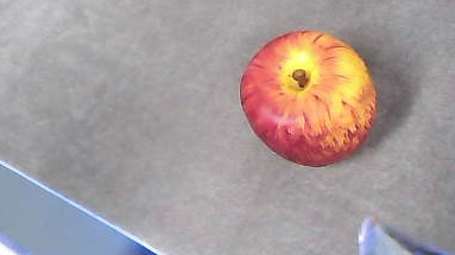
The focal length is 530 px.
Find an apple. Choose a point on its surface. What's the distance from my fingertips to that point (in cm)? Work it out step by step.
Where the fingertips would meet: pixel (181, 233), depth ~ 13.4 cm
Apple: pixel (309, 96), depth ~ 27.3 cm
Forward = object depth - fingertip depth = 27.3 - 13.4 = 13.9 cm
Right of the fingertips ~ 6.5 cm
Down from the fingertips ~ -4.3 cm
Straight-line distance = sqrt(forward**2 + right**2 + down**2) = sqrt(13.9**2 + 6.5**2 + (-4.3)**2) = 15.9 cm
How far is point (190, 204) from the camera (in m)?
0.351
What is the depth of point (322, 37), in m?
0.285
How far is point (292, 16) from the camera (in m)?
0.364
